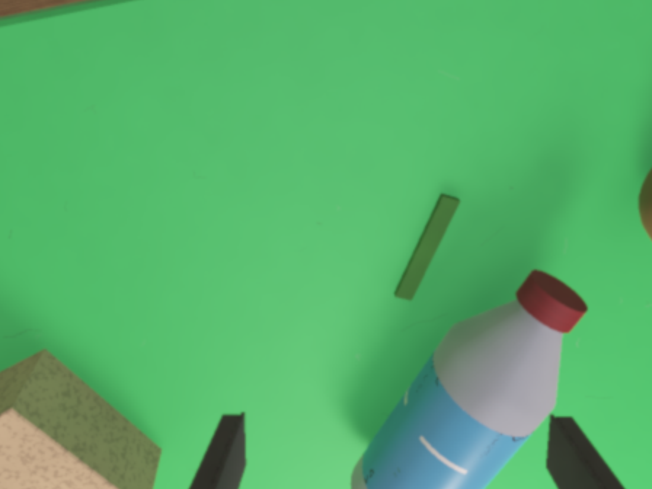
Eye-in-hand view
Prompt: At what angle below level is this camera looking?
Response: 58°

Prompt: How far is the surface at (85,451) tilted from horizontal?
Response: 90°

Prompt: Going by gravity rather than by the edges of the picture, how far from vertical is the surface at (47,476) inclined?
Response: 90°

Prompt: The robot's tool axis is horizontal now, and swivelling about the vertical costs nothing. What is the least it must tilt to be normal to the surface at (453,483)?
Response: 79°

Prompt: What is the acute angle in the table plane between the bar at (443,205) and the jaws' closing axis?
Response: 71°

